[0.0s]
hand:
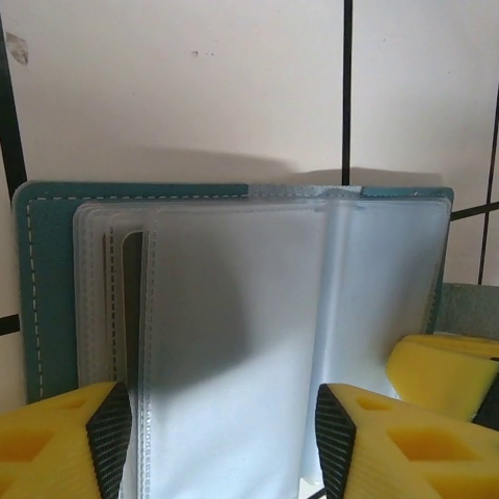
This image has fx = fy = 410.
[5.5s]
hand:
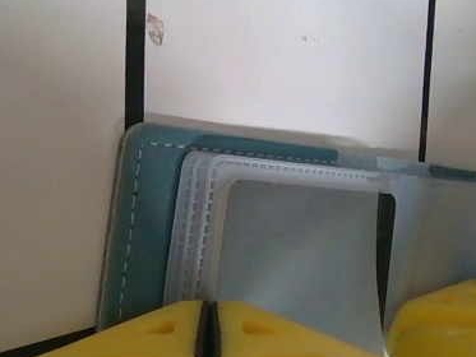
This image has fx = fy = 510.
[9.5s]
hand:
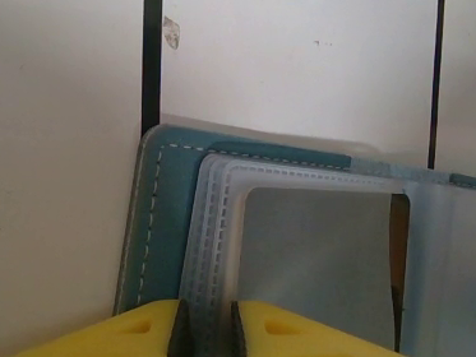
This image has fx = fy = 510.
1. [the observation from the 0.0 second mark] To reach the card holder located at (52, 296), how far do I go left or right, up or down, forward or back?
The card holder located at (52, 296) is 3.8 cm left, 2.3 cm up and 0.8 cm forward.
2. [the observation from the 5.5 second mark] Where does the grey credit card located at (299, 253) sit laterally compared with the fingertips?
It comes to 2.0 cm right.
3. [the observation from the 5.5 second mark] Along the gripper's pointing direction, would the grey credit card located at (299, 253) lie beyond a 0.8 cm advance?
Yes
